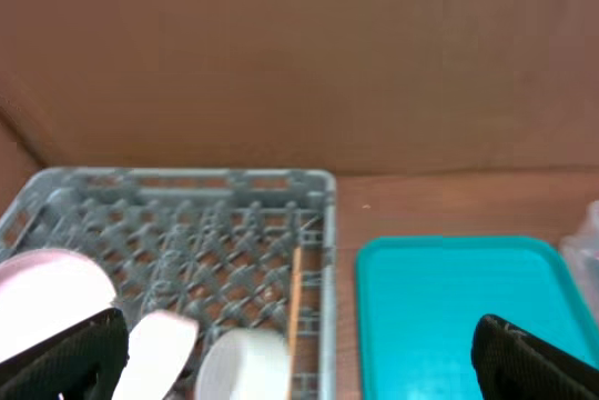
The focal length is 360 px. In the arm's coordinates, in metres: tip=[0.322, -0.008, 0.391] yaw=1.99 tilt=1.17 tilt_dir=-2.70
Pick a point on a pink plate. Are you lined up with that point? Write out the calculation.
Pink plate: at (12, 317)
Where the gripper would land if it went straight down: below the image
Offset right in the image ≈ -0.310 m
Offset up in the image ≈ 0.112 m
Image right, in the arm's axes = (cos(yaw), sin(yaw)) = (cos(1.99), sin(1.99)) = (-0.407, 0.913)
Image up, in the arm's axes = (-sin(yaw), cos(yaw)) = (-0.913, -0.407)
Move = offset right × image right + offset up × image up = -0.310 × (-0.407, 0.913) + 0.112 × (-0.913, -0.407) = (0.024, -0.329) m
Goal = tip + move = (0.322, -0.008) + (0.024, -0.329) = (0.346, -0.337) m
Distance to move = √(0.024² + (-0.329)²) = 0.330 m
Lined up (within 0.02 m)? 0.330 ≥ 0.02, so no
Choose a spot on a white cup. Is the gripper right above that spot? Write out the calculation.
White cup: at (243, 361)
Where the gripper would land if it went straight down: below the image
Offset right in the image ≈ -0.067 m
Offset up in the image ≈ 0.076 m
Image right, in the arm's axes = (cos(yaw), sin(yaw)) = (cos(1.99), sin(1.99)) = (-0.407, 0.913)
Image up, in the arm's axes = (-sin(yaw), cos(yaw)) = (-0.913, -0.407)
Move = offset right × image right + offset up × image up = -0.067 × (-0.407, 0.913) + 0.076 × (-0.913, -0.407) = (-0.042, -0.092) m
Goal = tip + move = (0.322, -0.008) + (-0.042, -0.092) = (0.280, -0.100) m
Distance to move = √((-0.042)² + (-0.092)²) = 0.101 m
Lined up (within 0.02 m)? 0.101 ≥ 0.02, so no
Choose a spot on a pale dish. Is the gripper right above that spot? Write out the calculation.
Pale dish: at (34, 315)
Where the gripper would land if it went straight down: below the image
Offset right in the image ≈ -0.303 m
Offset up in the image ≈ 0.122 m
Image right, in the arm's axes = (cos(yaw), sin(yaw)) = (cos(1.99), sin(1.99)) = (-0.407, 0.913)
Image up, in the arm's axes = (-sin(yaw), cos(yaw)) = (-0.913, -0.407)
Move = offset right × image right + offset up × image up = -0.303 × (-0.407, 0.913) + 0.122 × (-0.913, -0.407) = (0.012, -0.326) m
Goal = tip + move = (0.322, -0.008) + (0.012, -0.326) = (0.334, -0.334) m
Distance to move = √(0.012² + (-0.326)²) = 0.326 m
Lined up (within 0.02 m)? 0.326 ≥ 0.02, so no
